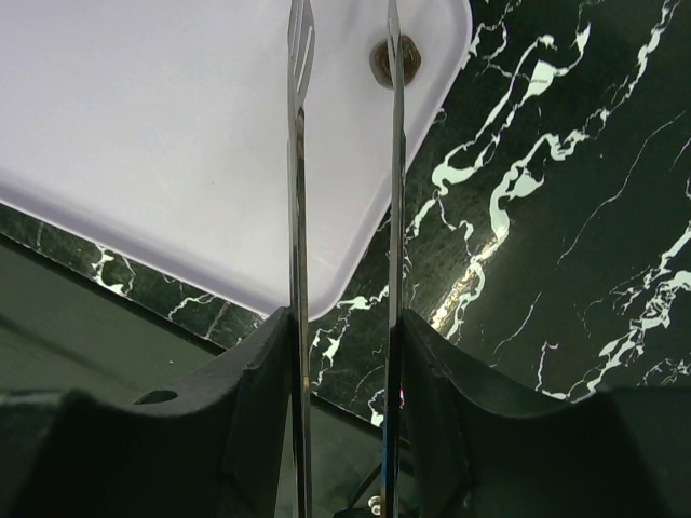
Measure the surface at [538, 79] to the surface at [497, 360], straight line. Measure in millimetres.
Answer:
The distance of the surface at [538, 79] from the surface at [497, 360] is about 186 mm.
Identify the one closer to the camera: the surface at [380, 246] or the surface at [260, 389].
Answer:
Out of the surface at [380, 246] and the surface at [260, 389], closest to the camera is the surface at [260, 389].
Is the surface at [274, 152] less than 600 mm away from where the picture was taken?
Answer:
Yes
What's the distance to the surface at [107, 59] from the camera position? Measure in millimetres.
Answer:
The camera is separated from the surface at [107, 59] by 236 mm.
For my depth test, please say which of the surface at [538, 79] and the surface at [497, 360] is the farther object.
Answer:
Between the surface at [497, 360] and the surface at [538, 79], the one that lies farther from the camera is the surface at [497, 360].
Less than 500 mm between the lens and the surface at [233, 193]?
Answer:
Yes
